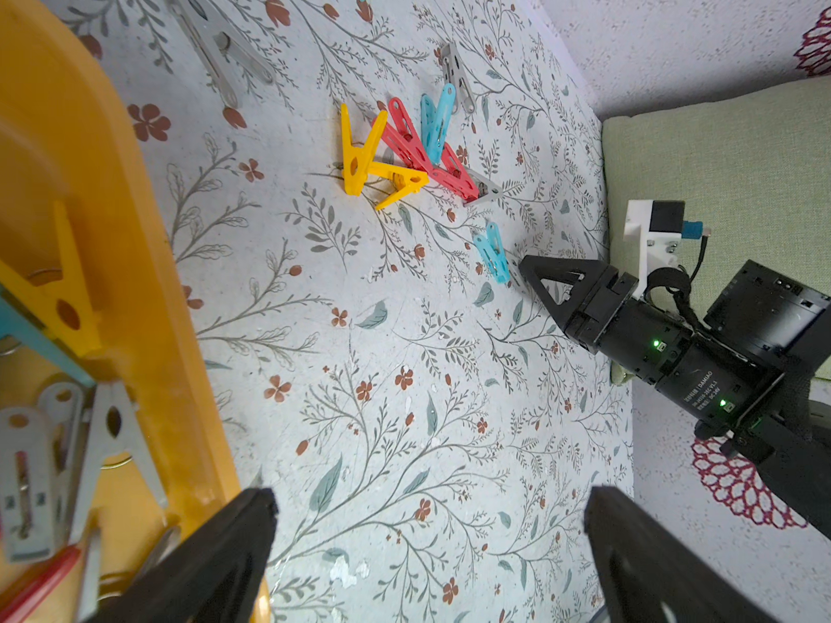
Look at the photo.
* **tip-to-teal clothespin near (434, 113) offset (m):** 0.003 left, 0.094 up and 0.281 forward
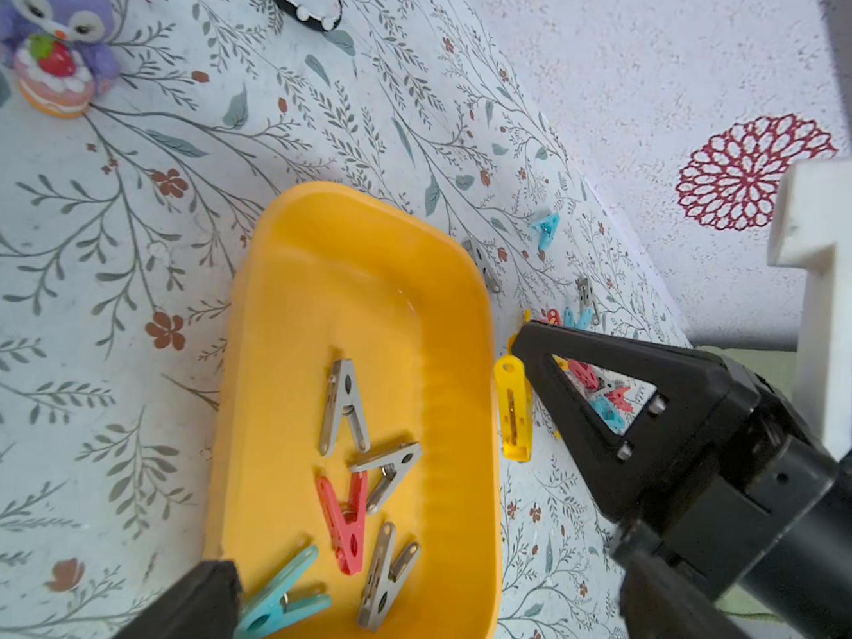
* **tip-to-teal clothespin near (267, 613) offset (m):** 0.085 left, 0.123 down and 0.071 forward
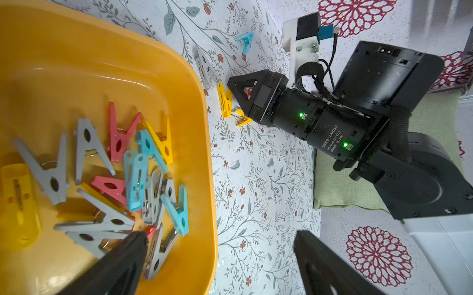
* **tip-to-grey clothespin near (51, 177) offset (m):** 0.139 left, 0.007 up and 0.046 forward
